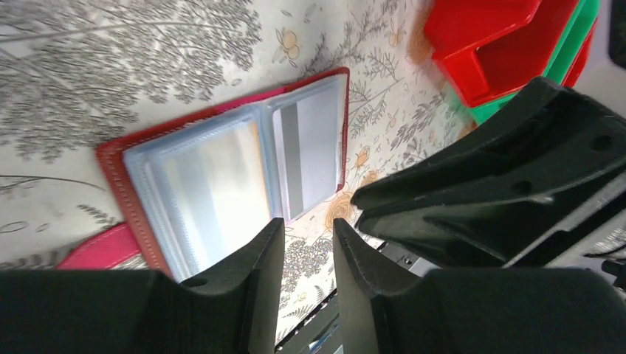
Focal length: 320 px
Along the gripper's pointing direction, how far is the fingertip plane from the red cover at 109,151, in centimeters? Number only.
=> 1.5
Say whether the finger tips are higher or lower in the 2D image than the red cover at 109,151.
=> lower
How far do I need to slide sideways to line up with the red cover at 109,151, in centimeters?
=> left: 8.6
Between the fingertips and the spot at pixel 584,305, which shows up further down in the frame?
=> the spot at pixel 584,305
